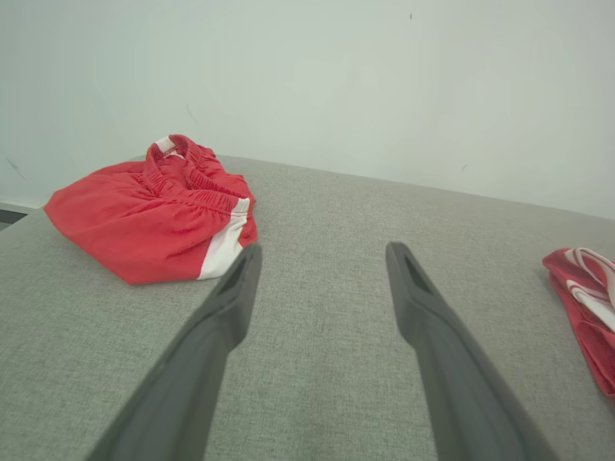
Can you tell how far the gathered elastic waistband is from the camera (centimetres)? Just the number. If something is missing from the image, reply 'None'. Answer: 27.2
